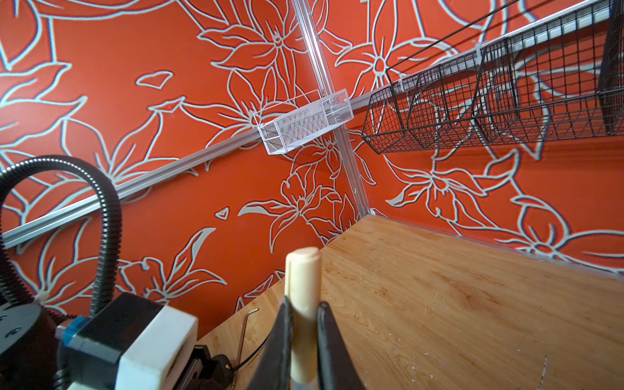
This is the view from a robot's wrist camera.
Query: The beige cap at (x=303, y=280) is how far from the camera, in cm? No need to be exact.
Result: Approximately 8 cm
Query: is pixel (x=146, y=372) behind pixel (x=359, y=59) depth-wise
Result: No
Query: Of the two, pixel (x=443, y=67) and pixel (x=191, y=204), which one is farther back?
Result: Pixel (x=191, y=204)
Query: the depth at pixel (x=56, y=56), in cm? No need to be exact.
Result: Approximately 47 cm
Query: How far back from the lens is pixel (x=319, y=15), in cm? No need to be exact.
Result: Approximately 69 cm
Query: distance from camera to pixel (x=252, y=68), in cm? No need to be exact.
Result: Approximately 67 cm
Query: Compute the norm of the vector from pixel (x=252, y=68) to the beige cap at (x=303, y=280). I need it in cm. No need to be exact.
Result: Approximately 72 cm
